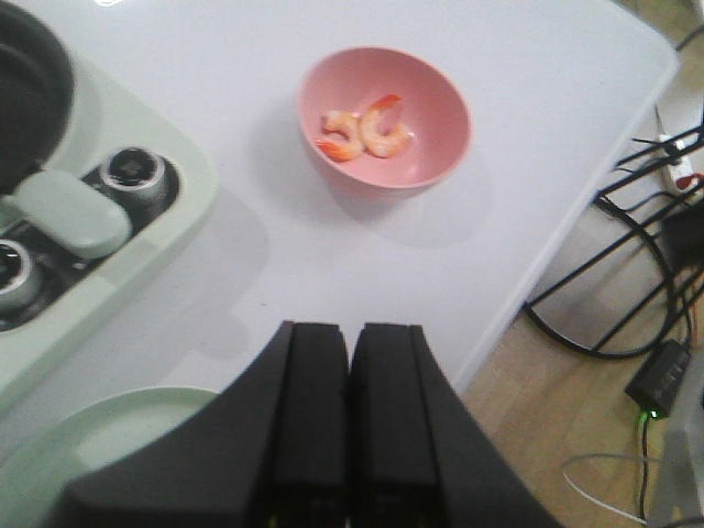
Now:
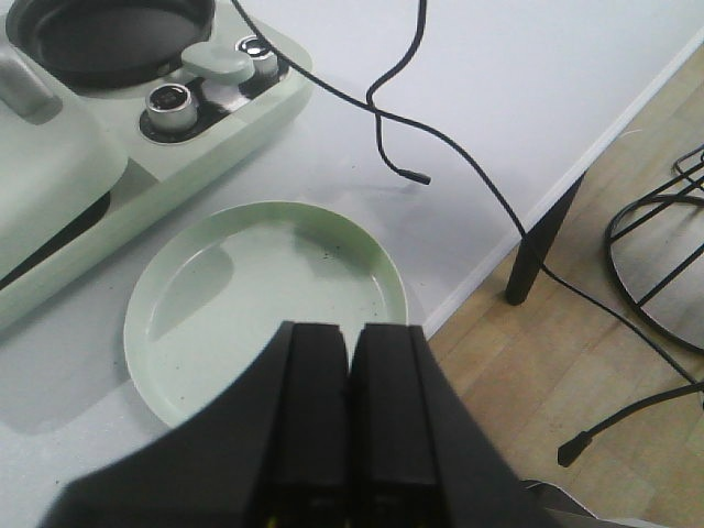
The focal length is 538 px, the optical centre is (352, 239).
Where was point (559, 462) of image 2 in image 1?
hidden
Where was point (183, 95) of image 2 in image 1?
[17, 261]
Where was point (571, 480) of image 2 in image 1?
hidden
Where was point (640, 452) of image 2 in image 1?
[522, 456]
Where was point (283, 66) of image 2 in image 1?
[172, 181]
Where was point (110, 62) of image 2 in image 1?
out of view
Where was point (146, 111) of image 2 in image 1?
out of view
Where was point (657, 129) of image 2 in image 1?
hidden
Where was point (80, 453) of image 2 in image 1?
out of view
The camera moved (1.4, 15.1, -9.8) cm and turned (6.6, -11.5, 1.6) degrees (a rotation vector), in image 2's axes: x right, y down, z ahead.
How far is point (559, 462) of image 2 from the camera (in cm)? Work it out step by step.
Match in image 1: hidden, so can't triangulate
Estimated depth ≈ 112.8 cm
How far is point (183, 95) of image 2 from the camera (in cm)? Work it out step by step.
Match in image 1: (17, 261)
Lens distortion: small
With the camera's turn undone = (17, 261) rotated by (-6.6, 11.5, -1.6) degrees = (150, 326)
Shift in y = 326 - 95 = 231 px
Pixels from centre = 326 - 239 = 87 px
Depth = (focal length · move down - pixels from centre · move ahead) / shift = (538 · 15.1 - 87 · (-9.8)) / 231 = (8123.8 - (-852.6)) / 231 = 8976.4 / 231 = 38.9 cm
